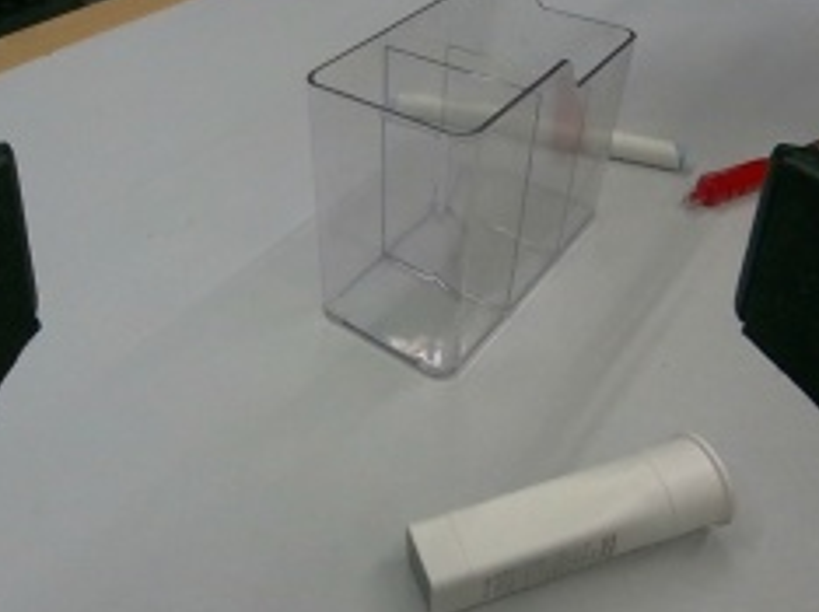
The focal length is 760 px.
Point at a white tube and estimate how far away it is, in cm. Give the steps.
Pixel: (554, 529)
Edge pixels: (419, 573), (721, 473)
Apparent size = sqrt((721 - 419)**2 + (573 - 473)**2) = 318 px
True size ~ 8.9 cm
Distance from the camera = focal length * true size / apparent size = 760 * 8.9 / 318 = 21.3 cm
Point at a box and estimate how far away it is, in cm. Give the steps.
Pixel: (467, 106)
Edge pixels: (342, 324), (538, 2)
Apparent size = sqrt((538 - 342)**2 + (324 - 2)**2) = 377 px
True size ~ 15.5 cm
Distance from the camera = focal length * true size / apparent size = 760 * 15.5 / 377 = 31.2 cm
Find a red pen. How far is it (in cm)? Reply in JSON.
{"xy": [733, 180], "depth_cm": 34.3}
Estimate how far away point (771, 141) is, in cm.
38.1
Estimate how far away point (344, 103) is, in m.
0.230
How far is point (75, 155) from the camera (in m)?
0.403
